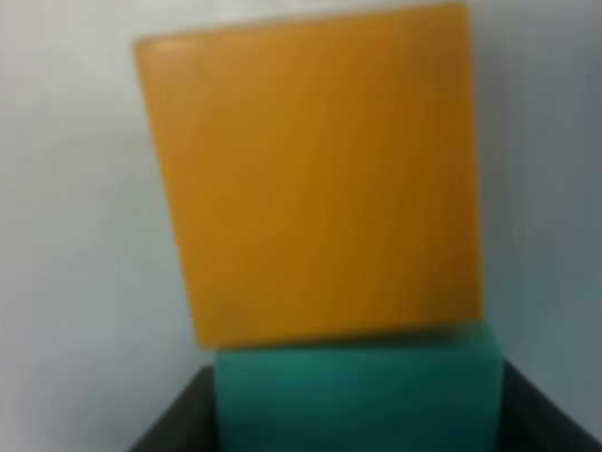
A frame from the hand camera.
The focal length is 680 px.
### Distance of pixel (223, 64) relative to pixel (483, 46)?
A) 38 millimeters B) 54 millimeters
B

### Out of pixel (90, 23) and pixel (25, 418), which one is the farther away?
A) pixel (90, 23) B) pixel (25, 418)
B

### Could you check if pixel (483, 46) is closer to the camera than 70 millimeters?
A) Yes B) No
B

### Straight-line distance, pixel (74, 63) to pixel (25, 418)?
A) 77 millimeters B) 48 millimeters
A

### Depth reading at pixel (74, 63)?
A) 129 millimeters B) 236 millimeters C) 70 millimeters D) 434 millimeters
A

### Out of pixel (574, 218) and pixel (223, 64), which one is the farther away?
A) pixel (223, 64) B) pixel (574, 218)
B

